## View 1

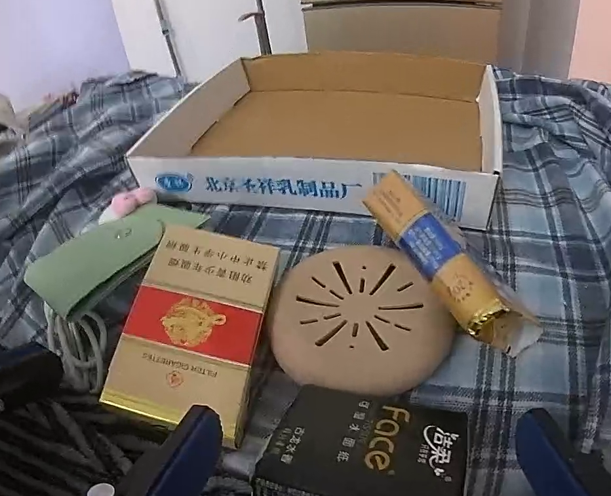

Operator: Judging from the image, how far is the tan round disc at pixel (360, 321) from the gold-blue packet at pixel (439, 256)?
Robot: 4.5 cm
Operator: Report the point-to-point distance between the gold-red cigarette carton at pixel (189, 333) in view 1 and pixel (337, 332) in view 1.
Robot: 6.1 cm
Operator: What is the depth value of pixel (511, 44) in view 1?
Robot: 132.1 cm
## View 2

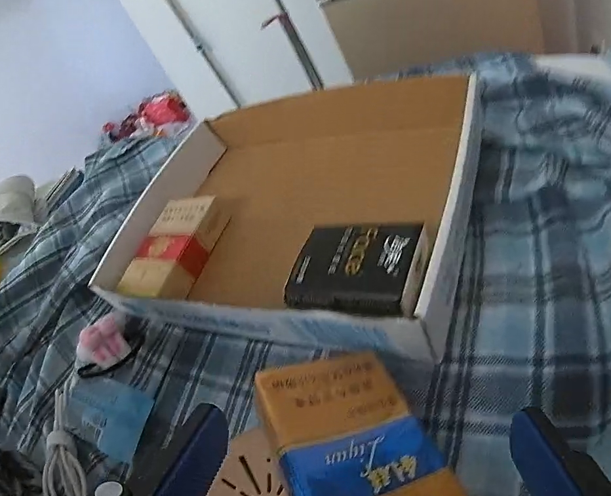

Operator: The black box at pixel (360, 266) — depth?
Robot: 18.8 cm
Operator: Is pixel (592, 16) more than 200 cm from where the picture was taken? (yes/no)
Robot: no
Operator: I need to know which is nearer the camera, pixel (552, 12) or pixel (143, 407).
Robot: pixel (143, 407)
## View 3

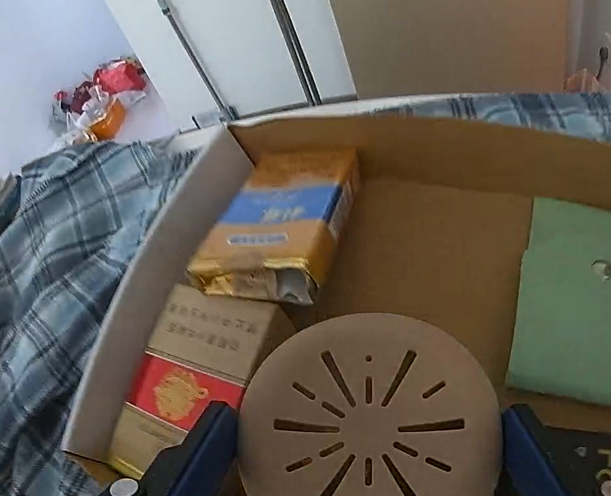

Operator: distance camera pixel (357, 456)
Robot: 10.1 cm
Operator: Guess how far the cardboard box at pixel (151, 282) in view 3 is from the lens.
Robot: 17.8 cm
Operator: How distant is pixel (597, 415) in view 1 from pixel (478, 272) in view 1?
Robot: 7.3 cm
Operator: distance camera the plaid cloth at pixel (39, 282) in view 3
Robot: 23.7 cm
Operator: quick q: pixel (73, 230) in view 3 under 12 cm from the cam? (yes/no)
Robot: no
